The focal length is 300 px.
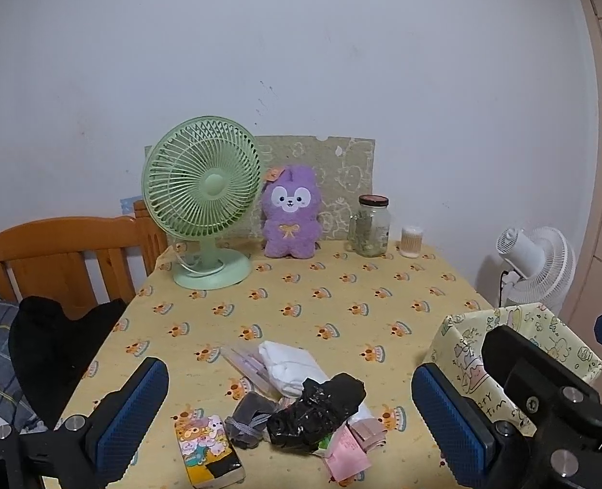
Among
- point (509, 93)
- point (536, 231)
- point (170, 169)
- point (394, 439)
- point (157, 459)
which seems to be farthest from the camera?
point (536, 231)

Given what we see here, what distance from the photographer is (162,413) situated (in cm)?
28.0

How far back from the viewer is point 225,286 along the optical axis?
0.570 m

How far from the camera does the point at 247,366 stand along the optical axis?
33.7 cm

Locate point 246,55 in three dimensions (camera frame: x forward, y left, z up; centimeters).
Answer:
(62.0, 12.7, 47.0)

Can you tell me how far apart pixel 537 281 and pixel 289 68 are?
892 mm

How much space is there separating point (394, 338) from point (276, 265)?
32.7 centimetres

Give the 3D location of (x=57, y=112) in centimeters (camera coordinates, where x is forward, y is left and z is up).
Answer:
(58.0, 68.9, 41.1)

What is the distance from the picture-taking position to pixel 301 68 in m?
0.647

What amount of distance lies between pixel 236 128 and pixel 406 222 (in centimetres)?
55.0

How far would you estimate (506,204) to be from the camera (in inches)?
32.19

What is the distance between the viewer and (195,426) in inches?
9.66

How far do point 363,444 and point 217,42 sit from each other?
83.1cm

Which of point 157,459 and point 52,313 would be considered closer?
point 157,459

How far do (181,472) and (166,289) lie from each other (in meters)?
0.398

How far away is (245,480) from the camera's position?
0.698ft

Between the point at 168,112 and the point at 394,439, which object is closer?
the point at 394,439

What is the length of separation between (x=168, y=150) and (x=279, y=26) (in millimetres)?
466

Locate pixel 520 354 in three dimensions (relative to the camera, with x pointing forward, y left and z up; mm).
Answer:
(72, -72, -33)

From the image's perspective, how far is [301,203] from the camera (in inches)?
26.85

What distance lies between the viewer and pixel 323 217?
79.3cm

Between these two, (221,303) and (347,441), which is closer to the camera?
(347,441)

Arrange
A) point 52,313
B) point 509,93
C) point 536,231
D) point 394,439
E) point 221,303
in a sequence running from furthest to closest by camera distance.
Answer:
1. point 536,231
2. point 509,93
3. point 52,313
4. point 221,303
5. point 394,439
